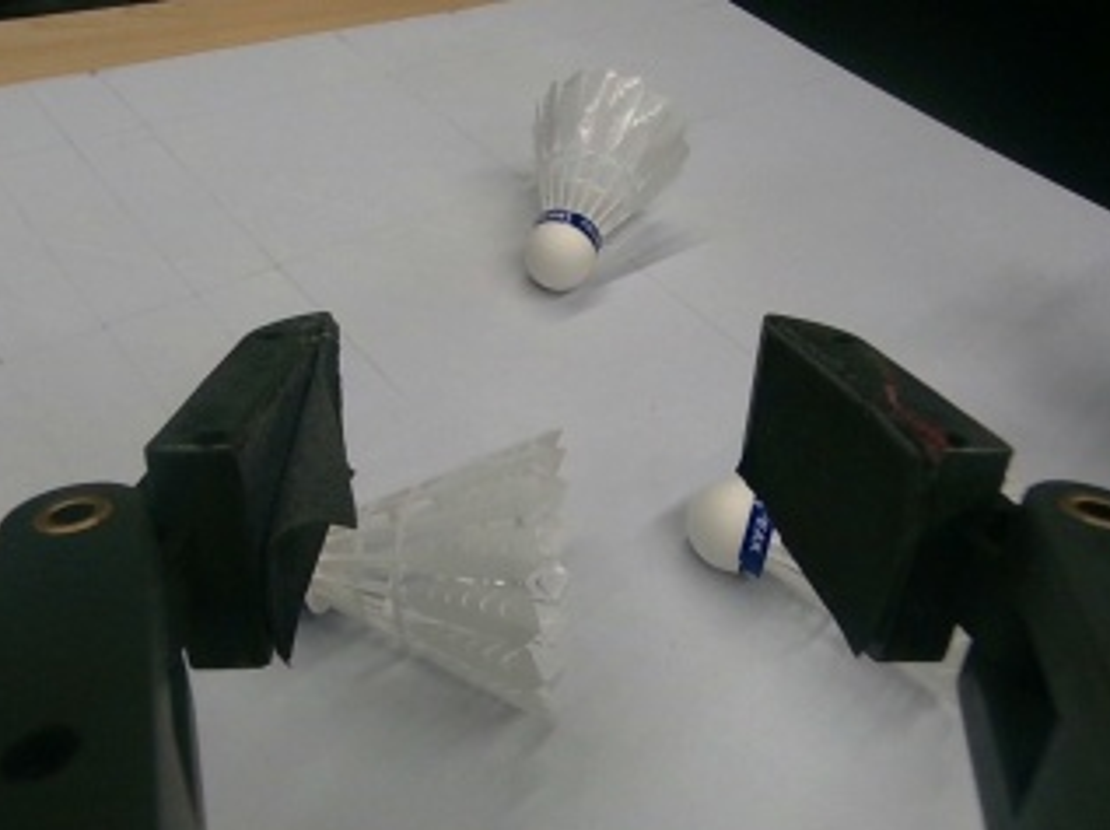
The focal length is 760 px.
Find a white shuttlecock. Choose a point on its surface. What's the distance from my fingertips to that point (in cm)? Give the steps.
Where the fingertips would meet: pixel (542, 388), depth ≈ 10.8 cm
White shuttlecock: pixel (607, 127), depth ≈ 28.2 cm
Forward = object depth - fingertip depth = 28.2 - 10.8 = 17.4 cm
Right of the fingertips ≈ 3.2 cm
Down from the fingertips ≈ -10.5 cm
Total distance = sqrt(forward^2 + right^2 + down^2) = sqrt(17.4^2 + 3.2^2 + (-10.5)^2) = 20.6 cm
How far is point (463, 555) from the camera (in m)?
0.150
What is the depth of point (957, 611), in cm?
7.9
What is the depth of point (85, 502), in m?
0.075
